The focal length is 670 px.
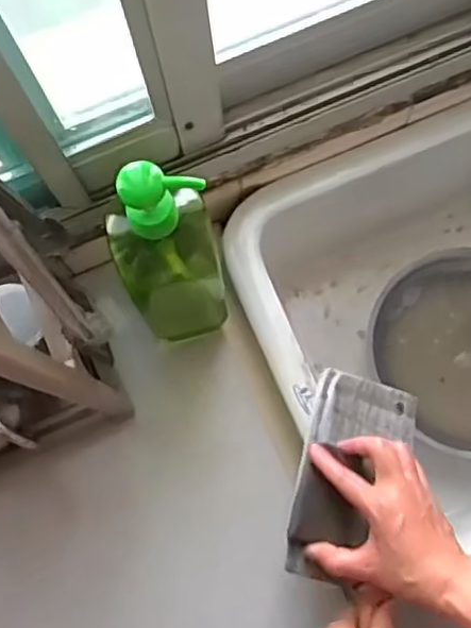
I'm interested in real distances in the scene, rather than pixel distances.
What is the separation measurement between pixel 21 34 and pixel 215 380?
0.37 metres

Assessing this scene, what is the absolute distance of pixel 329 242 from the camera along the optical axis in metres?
0.86

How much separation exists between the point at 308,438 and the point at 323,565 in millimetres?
123

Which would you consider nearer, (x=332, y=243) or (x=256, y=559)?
(x=256, y=559)

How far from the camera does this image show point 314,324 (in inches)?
33.84

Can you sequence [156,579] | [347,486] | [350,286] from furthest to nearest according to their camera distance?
1. [350,286]
2. [156,579]
3. [347,486]

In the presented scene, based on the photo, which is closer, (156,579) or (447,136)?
(156,579)

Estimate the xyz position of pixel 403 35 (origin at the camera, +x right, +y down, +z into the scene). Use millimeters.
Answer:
(177, -293, 691)

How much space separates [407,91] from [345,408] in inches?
13.24

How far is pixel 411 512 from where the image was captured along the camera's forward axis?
558 millimetres

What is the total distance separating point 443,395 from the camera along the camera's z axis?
80.6 centimetres

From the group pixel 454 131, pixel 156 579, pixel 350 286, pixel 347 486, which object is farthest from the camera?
pixel 350 286

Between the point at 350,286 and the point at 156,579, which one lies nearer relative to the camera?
the point at 156,579

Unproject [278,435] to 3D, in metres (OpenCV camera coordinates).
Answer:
(0.044, 0.122, 0.683)

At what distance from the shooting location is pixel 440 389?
80.7 centimetres

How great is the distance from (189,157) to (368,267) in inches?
13.86

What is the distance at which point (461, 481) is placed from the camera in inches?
33.00

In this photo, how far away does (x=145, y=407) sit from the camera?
0.69 meters

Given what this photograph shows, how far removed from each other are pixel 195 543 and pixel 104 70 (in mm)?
463

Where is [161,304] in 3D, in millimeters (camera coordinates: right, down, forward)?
(-72, -10, 667)

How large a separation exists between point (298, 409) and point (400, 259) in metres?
0.34

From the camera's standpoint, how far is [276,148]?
0.68 meters

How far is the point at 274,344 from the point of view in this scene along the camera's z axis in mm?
685
